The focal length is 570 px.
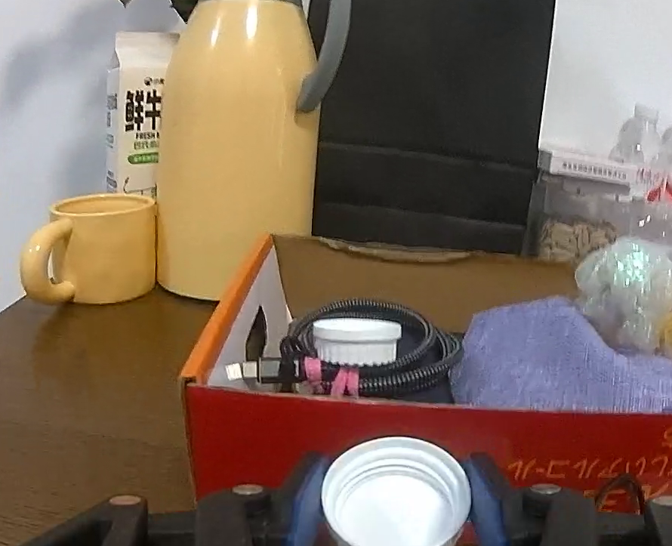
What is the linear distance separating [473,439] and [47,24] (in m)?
0.77

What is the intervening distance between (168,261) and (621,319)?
354 millimetres

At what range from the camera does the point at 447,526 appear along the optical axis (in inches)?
4.87

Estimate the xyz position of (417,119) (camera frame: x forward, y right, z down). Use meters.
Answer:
(0.561, 0.081, -0.158)

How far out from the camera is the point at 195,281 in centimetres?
45.9

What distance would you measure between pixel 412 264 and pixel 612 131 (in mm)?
421

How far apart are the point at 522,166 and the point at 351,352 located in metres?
0.38

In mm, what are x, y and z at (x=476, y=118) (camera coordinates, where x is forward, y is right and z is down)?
(552, 141, -160)

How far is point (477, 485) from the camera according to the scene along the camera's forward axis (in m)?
0.12

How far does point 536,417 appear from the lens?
0.18m

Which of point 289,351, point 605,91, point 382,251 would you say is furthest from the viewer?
point 605,91

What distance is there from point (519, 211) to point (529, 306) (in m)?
0.28

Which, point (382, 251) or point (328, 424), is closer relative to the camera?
point (328, 424)

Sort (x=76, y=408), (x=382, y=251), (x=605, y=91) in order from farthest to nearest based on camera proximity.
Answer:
(x=605, y=91) → (x=382, y=251) → (x=76, y=408)

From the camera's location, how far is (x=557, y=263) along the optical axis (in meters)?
0.40

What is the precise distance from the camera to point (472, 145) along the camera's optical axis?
55.9 cm

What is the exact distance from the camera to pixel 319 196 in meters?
0.59

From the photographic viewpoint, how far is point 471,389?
11.29 inches

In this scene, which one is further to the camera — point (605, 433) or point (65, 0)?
point (65, 0)

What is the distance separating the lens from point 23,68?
675 mm

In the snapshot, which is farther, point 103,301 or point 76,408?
point 103,301

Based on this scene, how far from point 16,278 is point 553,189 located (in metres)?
0.74

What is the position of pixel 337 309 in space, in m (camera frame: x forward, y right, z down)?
(0.322, 0.001, 0.021)
